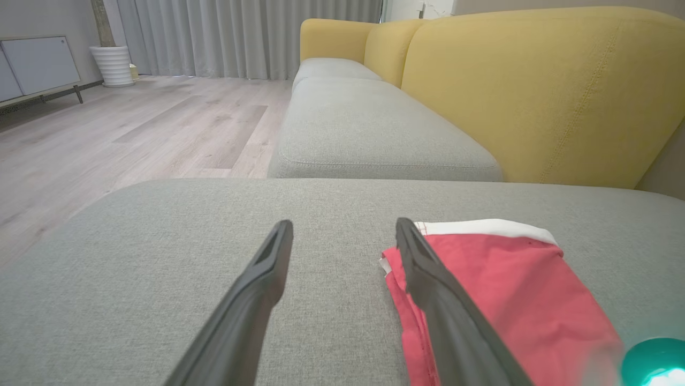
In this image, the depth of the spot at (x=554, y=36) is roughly 21.7 inches.
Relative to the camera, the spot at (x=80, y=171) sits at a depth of 43.5 inches.
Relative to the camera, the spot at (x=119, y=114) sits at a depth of 70.7 inches.
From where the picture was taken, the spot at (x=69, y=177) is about 41.8 inches away.
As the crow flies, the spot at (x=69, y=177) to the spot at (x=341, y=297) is 57.0 inches.
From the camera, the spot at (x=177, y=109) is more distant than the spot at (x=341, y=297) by 69.1 inches.
